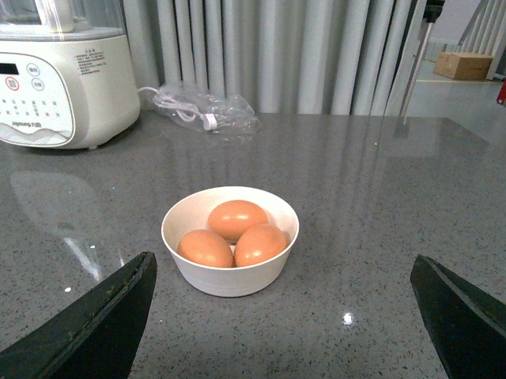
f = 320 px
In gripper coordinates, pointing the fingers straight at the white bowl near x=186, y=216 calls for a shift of 2.8in left and 4.0in down.
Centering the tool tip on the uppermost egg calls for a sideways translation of 1.0in left.
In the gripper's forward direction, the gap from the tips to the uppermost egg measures 6.7in.
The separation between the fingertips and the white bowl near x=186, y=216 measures 8.4in.
